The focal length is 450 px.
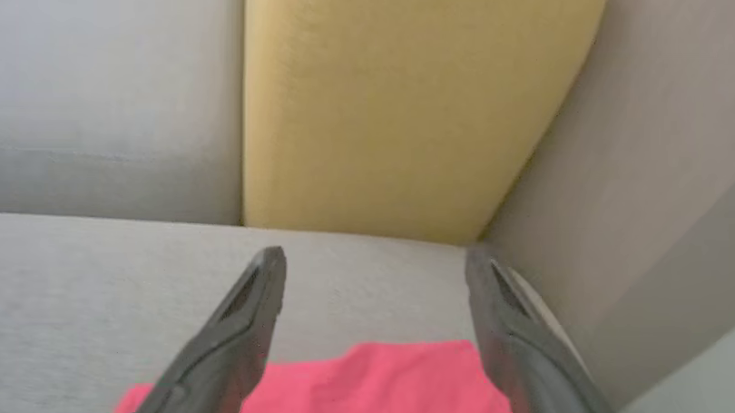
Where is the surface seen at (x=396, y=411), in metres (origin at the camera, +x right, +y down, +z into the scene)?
(0.014, 0.103, 0.220)

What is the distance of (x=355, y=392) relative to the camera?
219 millimetres

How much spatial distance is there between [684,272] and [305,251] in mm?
326

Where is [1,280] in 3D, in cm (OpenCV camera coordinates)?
(-24.3, 4.9, 28.9)

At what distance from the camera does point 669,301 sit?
0.389 metres

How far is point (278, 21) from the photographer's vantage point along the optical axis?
39.8 centimetres

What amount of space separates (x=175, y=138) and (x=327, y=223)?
0.649ft

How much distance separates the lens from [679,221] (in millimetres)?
364

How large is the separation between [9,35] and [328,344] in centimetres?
54.0

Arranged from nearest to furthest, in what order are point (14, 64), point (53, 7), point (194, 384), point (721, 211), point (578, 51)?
point (194, 384), point (721, 211), point (578, 51), point (14, 64), point (53, 7)

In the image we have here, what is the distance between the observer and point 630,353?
428 mm

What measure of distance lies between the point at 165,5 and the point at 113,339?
0.620 metres

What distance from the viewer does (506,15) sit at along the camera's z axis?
1.237 feet

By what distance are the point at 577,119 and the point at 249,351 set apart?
465mm

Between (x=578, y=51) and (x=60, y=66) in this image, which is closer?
(x=578, y=51)

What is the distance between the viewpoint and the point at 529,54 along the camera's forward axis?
1.326 ft

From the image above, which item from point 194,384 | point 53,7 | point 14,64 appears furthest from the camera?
point 53,7

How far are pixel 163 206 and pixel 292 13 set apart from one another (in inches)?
10.22

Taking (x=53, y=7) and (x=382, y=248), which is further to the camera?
(x=53, y=7)

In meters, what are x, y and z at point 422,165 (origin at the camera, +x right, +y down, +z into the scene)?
(0.056, -0.042, 0.462)

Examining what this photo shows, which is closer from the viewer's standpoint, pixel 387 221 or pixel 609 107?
pixel 609 107

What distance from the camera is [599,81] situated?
17.32 inches

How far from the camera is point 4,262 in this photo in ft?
0.987
